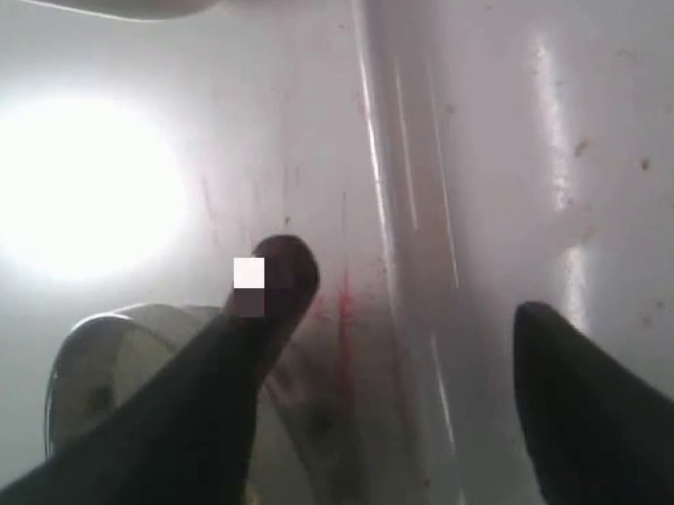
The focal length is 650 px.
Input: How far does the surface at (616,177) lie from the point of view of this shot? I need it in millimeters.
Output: 162 millimeters from the camera.
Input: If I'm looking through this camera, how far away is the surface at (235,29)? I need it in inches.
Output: It's about 10.1 inches away.
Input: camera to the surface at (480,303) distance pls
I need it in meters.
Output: Close to 0.193 meters.
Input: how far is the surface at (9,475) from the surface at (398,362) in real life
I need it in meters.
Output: Around 0.359 meters, point to point.
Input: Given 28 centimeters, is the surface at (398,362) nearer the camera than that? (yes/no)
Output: yes
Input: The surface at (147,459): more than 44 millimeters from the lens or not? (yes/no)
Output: yes
